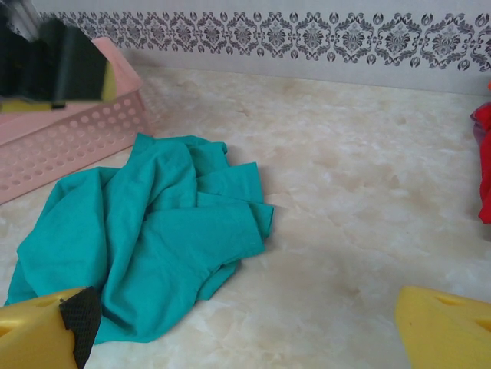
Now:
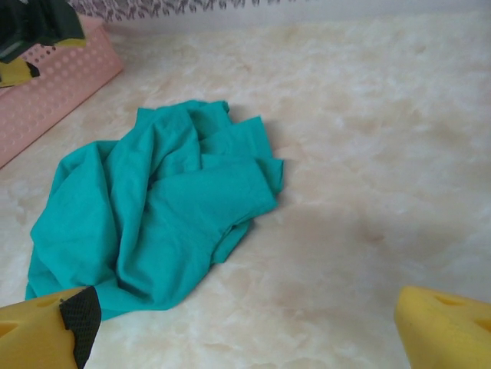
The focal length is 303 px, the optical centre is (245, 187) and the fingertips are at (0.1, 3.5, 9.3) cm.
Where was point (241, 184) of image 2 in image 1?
[232, 226]
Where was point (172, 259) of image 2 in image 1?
[159, 292]
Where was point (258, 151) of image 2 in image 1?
[251, 195]
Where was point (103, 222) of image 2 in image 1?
[96, 249]
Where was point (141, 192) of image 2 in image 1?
[137, 222]
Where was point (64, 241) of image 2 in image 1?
[54, 263]
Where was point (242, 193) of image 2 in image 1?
[233, 234]
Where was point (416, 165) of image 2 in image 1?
[392, 227]
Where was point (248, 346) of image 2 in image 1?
out of view
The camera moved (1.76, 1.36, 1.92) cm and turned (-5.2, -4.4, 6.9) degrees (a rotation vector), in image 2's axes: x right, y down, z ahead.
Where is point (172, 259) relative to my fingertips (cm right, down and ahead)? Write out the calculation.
Same point in image 1: (159, 292)
Lens distortion: small
With the camera's turn undone = (159, 292) rotated by (5.2, 4.4, -6.9) degrees = (197, 268)
Parallax in x = 197 - 172 = 25 px
Pixels from centre = 197 - 245 = -48 px
Depth = (focal length * move right - pixels from centre * move ahead) / parallax = (303 * 1.76 - (-48) * 1.92) / 25 = (533.28 - (-92.16)) / 25 = 625.44 / 25 = 25.0 cm
Right of the camera = (x - centre x) * depth / focal length = (172 - 245) * 25.0 / 303 = -6.0 cm
Down from the camera = (y - centre y) * depth / focal length = (259 - 187) * 25.0 / 303 = 5.9 cm
From the fingertips = (right, down, depth) - fingertips = (-6.0, 5.9, 25.0) - (0.1, 3.5, 9.3) = (-6.1, 2.4, 15.7) cm
Would closing now pinch that exact spot? no
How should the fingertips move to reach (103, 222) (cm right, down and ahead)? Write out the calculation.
Same point in image 1: (96, 249)
Lens distortion: small
With the camera's turn undone = (96, 249) rotated by (5.2, 4.4, -6.9) degrees = (132, 234)
Parallax in x = 132 - 103 = 29 px
Pixels from centre = 132 - 245 = -113 px
Depth = (focal length * move right - pixels from centre * move ahead) / parallax = (303 * 1.76 - (-113) * 1.92) / 29 = (533.28 - (-216.96)) / 29 = 750.24 / 29 = 25.9 cm
Right of the camera = (x - centre x) * depth / focal length = (103 - 245) * 25.9 / 303 = -12.1 cm
Down from the camera = (y - centre y) * depth / focal length = (222 - 187) * 25.9 / 303 = 3.0 cm
From the fingertips = (right, down, depth) - fingertips = (-12.1, 3.0, 25.9) - (0.1, 3.5, 9.3) = (-12.2, -0.5, 16.6) cm
Would closing now pinch that exact spot? no
